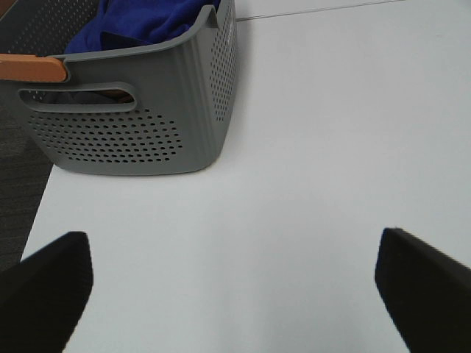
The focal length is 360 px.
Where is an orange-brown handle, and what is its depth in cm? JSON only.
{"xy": [33, 68], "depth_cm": 32.2}
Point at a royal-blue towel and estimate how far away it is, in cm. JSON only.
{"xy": [143, 21], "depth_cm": 55.3}
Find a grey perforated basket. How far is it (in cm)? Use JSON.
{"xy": [146, 133], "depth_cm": 39.7}
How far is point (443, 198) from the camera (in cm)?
40.3
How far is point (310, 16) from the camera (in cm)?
67.7
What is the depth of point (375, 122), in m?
0.488
